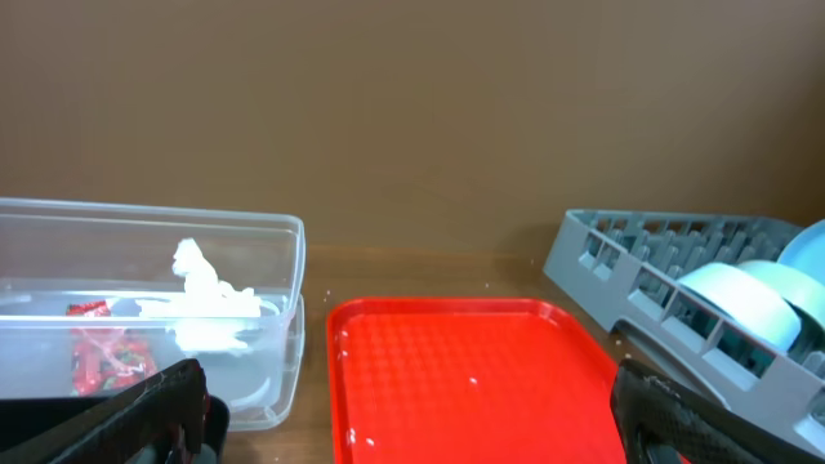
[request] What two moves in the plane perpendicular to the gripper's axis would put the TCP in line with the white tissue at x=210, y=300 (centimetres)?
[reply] 19.8 cm to the left and 16.6 cm down
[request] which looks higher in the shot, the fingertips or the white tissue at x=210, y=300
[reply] the white tissue at x=210, y=300
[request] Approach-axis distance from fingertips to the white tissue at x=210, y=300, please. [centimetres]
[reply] about 26.5 cm
